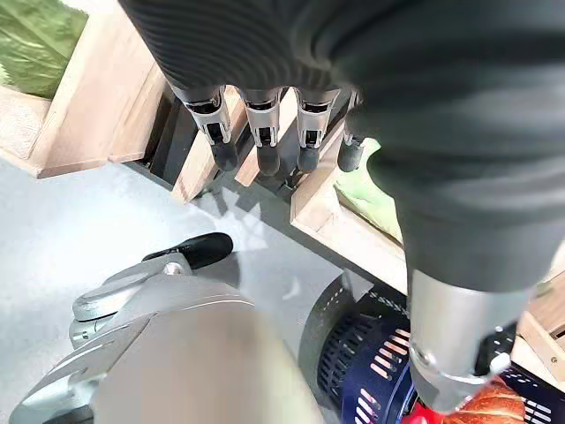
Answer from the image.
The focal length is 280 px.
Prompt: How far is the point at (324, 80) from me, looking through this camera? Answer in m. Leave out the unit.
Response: 0.075

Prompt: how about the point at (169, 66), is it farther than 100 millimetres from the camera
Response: No

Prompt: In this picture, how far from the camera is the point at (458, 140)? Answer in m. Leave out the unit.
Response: 0.047

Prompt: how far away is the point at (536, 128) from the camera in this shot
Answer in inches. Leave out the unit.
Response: 1.7

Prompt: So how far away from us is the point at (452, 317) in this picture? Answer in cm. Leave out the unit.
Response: 7.1

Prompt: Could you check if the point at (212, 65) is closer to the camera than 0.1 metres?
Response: Yes

